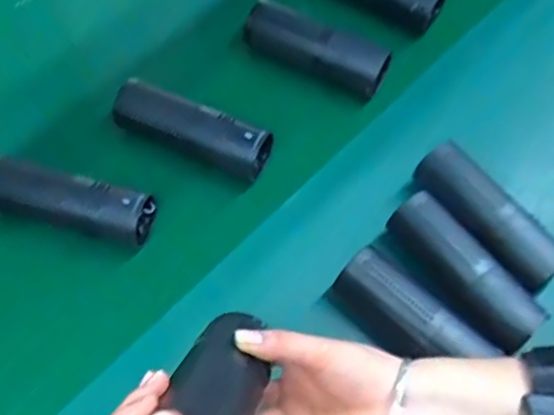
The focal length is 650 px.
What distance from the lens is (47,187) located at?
61.3cm

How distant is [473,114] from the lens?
2.987 ft

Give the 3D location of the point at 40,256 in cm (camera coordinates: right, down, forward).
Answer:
(-25.2, 5.3, 68.2)

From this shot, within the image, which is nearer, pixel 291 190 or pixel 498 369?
pixel 498 369

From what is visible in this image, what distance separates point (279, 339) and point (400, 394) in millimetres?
81

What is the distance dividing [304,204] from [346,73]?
0.16 metres

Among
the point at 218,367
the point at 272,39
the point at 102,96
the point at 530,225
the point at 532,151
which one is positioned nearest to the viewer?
the point at 218,367

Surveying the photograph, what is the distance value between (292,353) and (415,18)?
1.708ft

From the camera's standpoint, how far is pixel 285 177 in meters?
0.79

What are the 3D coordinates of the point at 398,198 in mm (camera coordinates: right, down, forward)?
(130, -10, 698)

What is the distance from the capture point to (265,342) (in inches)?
15.42

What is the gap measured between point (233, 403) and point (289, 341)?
0.05m

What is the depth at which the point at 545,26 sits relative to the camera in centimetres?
77.1

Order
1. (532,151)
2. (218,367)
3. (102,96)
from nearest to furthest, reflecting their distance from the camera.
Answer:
(218,367), (102,96), (532,151)

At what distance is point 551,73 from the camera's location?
2.689 ft

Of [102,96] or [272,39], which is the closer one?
[272,39]

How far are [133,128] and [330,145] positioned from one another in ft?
0.73

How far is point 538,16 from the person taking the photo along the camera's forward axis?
0.77 m

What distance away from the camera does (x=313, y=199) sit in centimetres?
78.1

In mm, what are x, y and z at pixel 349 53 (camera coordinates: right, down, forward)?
(78, -165, 710)

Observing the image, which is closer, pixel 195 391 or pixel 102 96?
pixel 195 391

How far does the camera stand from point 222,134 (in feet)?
2.16

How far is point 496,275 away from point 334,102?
274mm
